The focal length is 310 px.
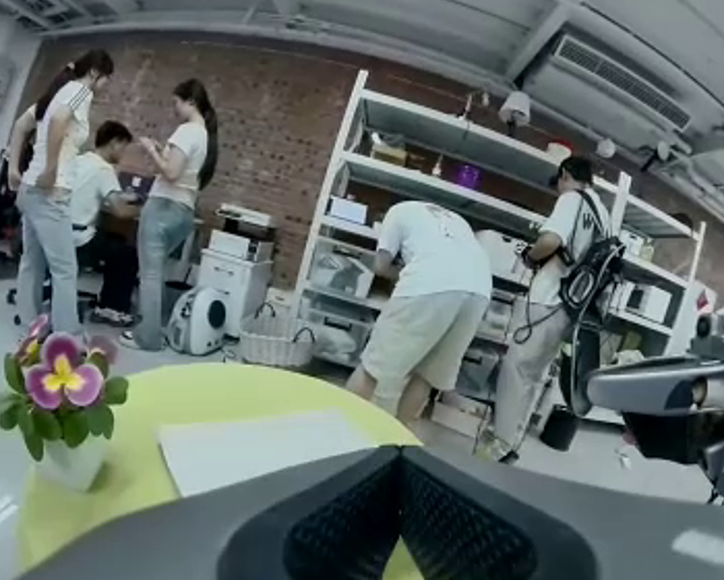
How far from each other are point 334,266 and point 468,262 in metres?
0.94

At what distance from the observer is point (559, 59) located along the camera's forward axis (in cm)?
156.6

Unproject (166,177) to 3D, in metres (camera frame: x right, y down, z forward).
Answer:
(-0.984, -0.562, 1.411)

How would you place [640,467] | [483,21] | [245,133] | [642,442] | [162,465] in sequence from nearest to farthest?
1. [642,442]
2. [162,465]
3. [640,467]
4. [483,21]
5. [245,133]

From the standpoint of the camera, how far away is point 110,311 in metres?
1.78

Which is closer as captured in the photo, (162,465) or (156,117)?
(162,465)

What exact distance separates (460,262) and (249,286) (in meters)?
1.50

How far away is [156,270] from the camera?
156.3 cm

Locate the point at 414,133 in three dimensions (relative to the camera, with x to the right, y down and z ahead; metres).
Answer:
(0.362, -1.127, 2.092)

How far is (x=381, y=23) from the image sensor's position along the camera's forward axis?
2209mm

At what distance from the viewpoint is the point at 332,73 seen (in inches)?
91.00

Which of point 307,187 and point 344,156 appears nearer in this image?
point 344,156

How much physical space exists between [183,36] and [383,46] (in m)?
1.93

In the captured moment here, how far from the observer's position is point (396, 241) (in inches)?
51.98

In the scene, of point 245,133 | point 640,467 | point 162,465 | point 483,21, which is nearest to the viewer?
point 162,465

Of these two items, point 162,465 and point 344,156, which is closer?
point 162,465

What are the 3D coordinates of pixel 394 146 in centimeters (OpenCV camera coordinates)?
(19.4, -92.6, 190.0)

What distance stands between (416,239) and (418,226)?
0.06 m

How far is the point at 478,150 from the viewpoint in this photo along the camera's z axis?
6.514 ft

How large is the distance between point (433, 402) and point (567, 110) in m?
2.58

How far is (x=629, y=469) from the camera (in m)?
1.50

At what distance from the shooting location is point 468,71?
2118mm

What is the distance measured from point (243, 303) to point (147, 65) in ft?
8.46
